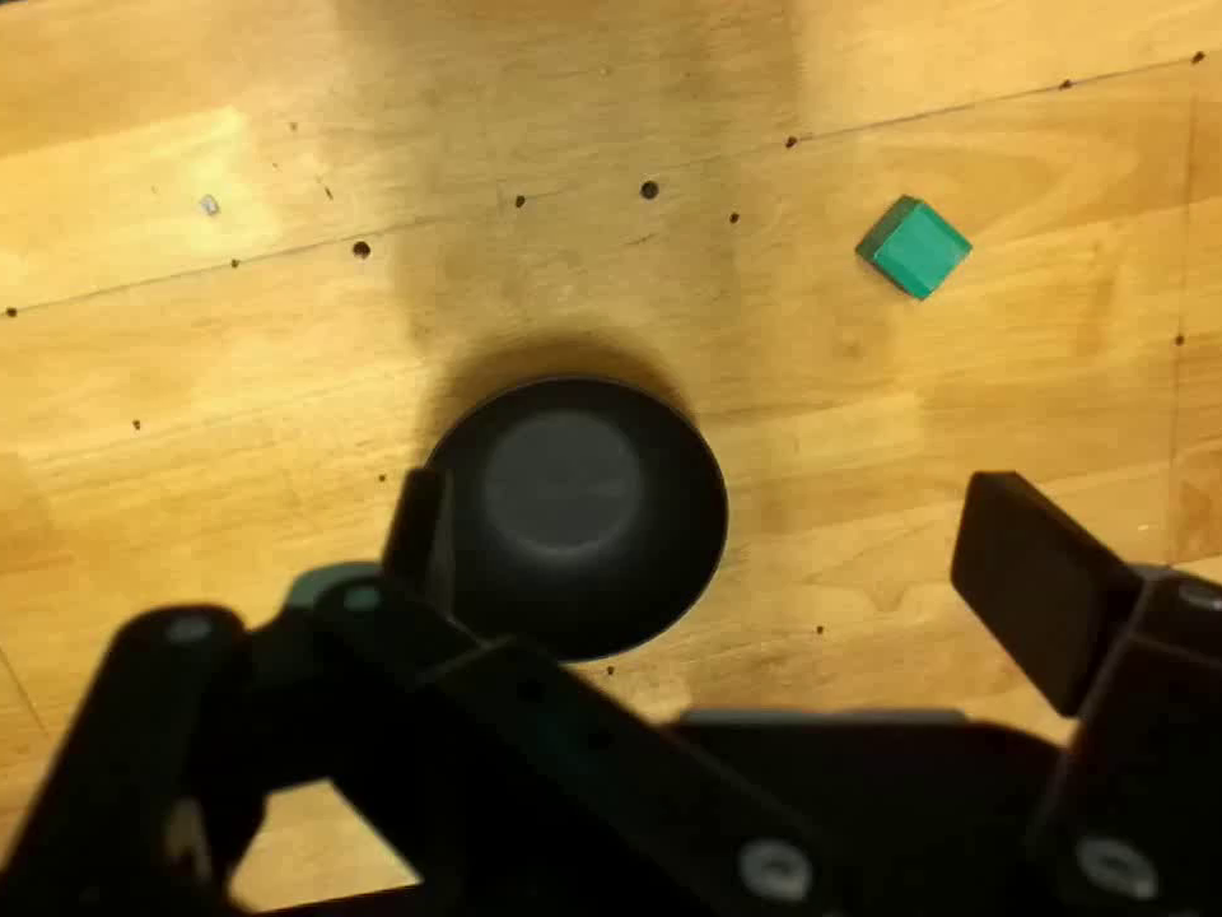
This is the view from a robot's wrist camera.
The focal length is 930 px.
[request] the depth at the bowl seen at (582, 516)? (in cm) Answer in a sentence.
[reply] Measured from the camera, the bowl seen at (582, 516) is 50.3 centimetres away.
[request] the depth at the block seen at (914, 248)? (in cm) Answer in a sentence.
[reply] Measured from the camera, the block seen at (914, 248) is 44.8 centimetres away.
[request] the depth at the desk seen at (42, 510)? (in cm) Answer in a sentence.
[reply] Measured from the camera, the desk seen at (42, 510) is 49.7 centimetres away.
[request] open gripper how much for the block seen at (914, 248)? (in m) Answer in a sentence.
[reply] The breadth of the block seen at (914, 248) is about 0.043 metres.
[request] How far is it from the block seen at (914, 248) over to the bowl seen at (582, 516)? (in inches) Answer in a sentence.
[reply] Taking depth into account, the block seen at (914, 248) and the bowl seen at (582, 516) are 8.3 inches apart.
